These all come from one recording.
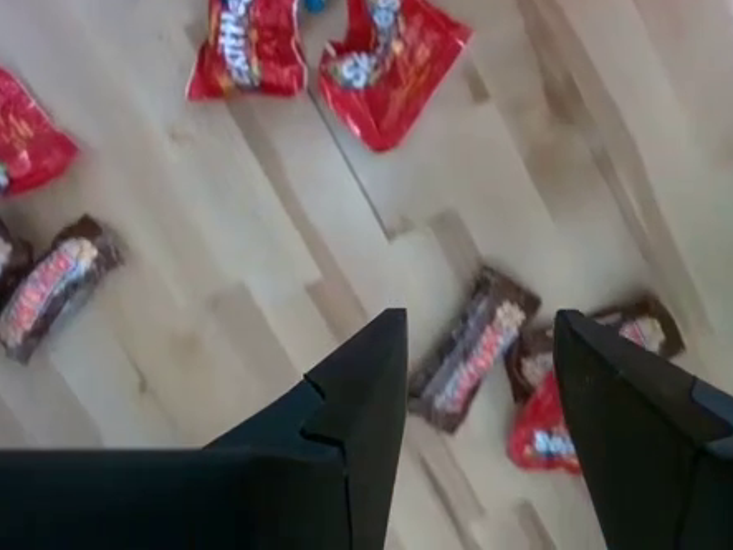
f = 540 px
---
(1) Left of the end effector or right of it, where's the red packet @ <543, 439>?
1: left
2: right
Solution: 2: right
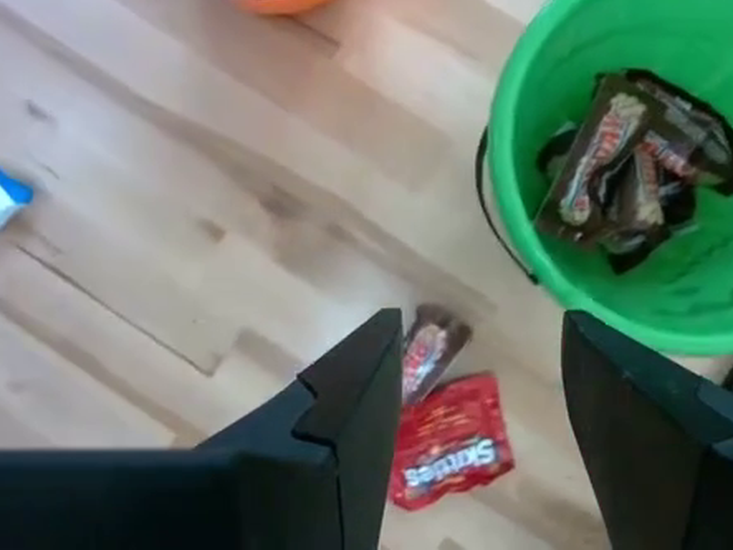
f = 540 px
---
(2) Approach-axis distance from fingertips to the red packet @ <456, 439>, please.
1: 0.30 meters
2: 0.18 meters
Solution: 2: 0.18 meters
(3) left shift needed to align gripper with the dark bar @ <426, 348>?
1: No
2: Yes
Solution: 2: Yes
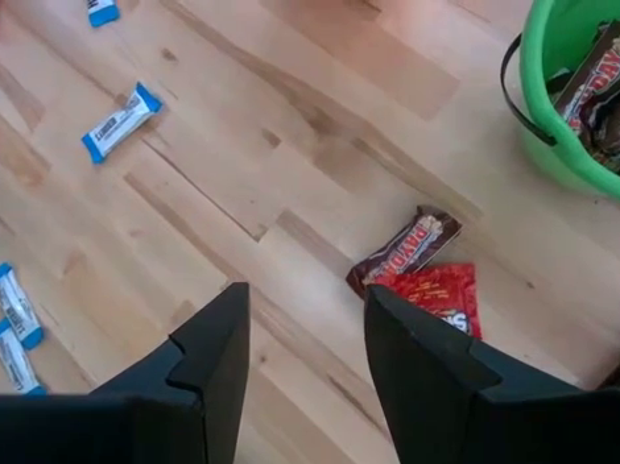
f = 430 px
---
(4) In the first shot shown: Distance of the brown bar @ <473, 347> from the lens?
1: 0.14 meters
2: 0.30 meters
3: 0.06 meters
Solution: 2: 0.30 meters
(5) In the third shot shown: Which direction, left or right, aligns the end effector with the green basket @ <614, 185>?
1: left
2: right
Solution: 2: right
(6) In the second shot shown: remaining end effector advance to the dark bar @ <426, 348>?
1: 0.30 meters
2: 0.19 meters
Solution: 2: 0.19 meters
